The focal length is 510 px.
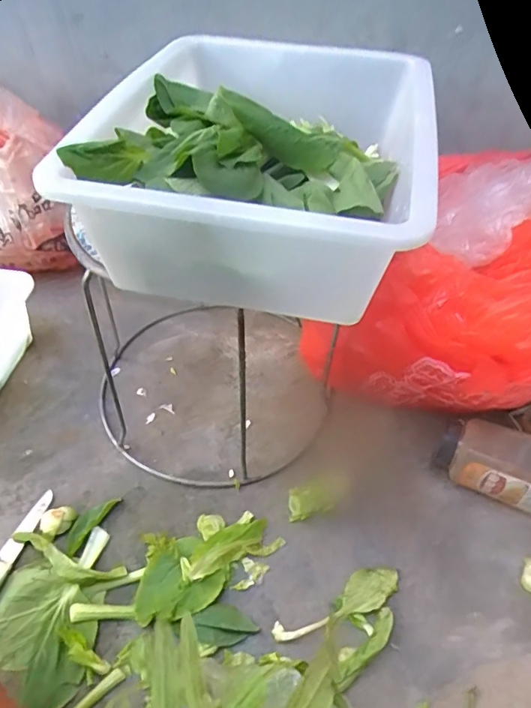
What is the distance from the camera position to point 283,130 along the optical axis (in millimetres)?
457

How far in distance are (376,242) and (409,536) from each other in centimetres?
41.1

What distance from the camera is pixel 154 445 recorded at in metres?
0.691

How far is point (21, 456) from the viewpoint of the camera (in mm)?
669

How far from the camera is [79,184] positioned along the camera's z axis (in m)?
0.379

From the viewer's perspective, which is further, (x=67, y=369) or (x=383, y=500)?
(x=67, y=369)

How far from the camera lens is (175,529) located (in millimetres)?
611

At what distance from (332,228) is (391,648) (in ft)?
1.463

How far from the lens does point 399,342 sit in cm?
60.8

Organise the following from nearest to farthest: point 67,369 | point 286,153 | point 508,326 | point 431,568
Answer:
point 286,153 → point 508,326 → point 431,568 → point 67,369

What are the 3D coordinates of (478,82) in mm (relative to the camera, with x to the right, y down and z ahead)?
(314, -401, 755)

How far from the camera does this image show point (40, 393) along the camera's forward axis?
29.30 inches

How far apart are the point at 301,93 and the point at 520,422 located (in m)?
0.543

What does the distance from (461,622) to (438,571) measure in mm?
56

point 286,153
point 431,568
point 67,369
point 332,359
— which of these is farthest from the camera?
point 67,369

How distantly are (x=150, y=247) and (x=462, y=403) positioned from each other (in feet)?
1.455

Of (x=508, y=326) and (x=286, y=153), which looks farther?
(x=508, y=326)

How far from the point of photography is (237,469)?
0.670 m

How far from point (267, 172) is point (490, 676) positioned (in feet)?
1.807

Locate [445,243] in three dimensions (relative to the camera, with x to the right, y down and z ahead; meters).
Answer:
(0.214, -0.132, 0.609)

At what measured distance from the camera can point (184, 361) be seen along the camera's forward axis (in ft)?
2.593

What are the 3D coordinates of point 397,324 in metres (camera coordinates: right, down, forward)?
(0.151, -0.034, 0.587)

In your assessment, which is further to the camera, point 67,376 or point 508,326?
point 67,376
